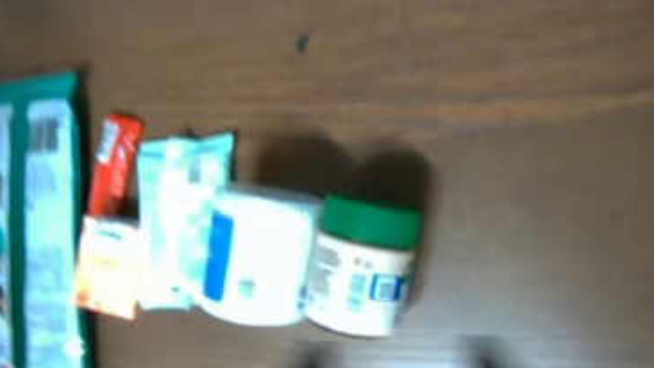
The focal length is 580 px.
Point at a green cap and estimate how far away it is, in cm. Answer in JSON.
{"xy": [372, 224], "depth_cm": 36.3}
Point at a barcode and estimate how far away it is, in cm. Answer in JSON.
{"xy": [43, 127], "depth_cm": 49.1}
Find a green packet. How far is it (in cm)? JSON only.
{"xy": [31, 351], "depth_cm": 48.7}
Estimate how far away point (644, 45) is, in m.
0.383
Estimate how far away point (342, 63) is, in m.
0.441
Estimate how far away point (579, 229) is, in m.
0.391
